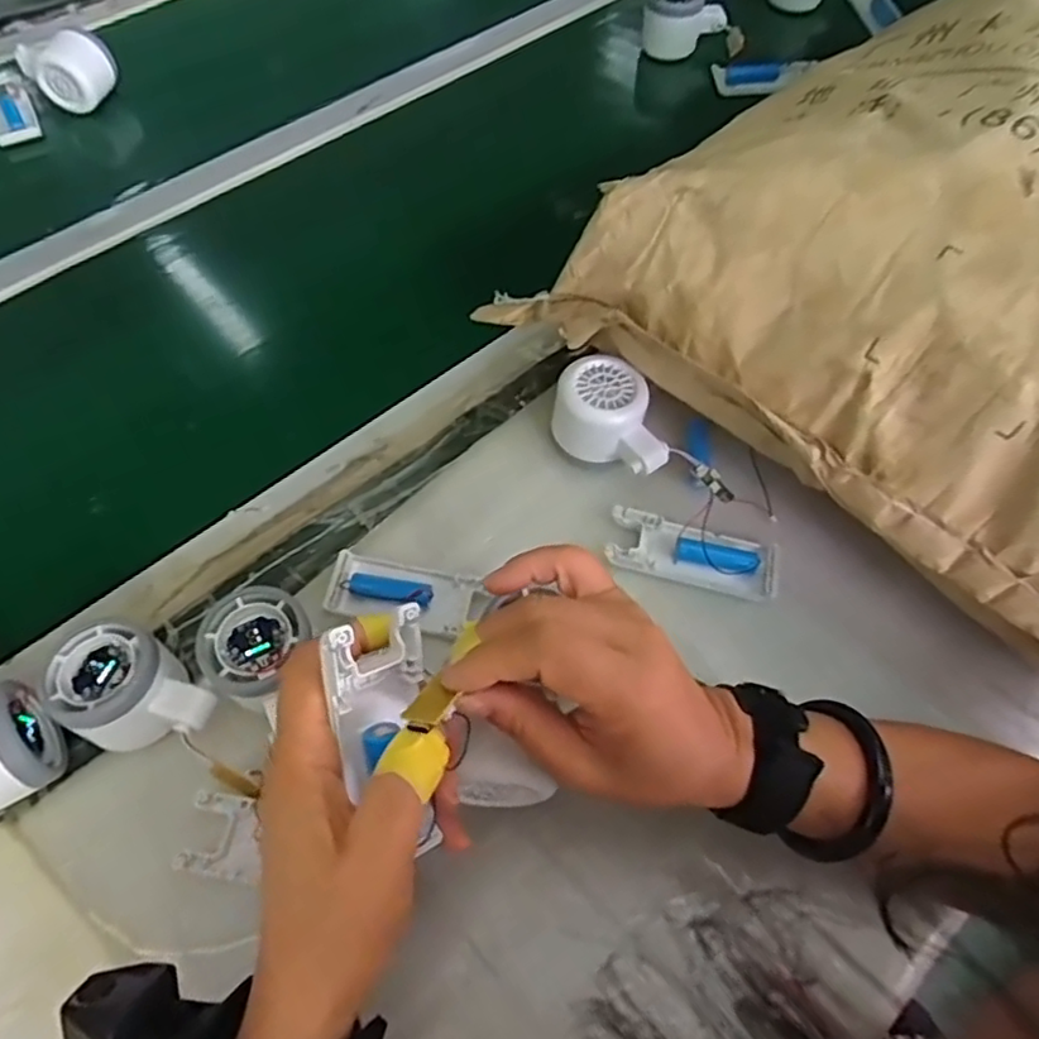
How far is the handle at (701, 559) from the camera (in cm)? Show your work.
Edge pixels: (607, 545), (776, 587)
Real span ~ 10.8 cm
Span in the image = sqrt((776 - 607)**2 + (587 - 545)**2) = 174 px
Focal length ~ 730 px
Distance = focal length * real span / span in the image = 730 * 10.8 / 174 = 45.3 cm
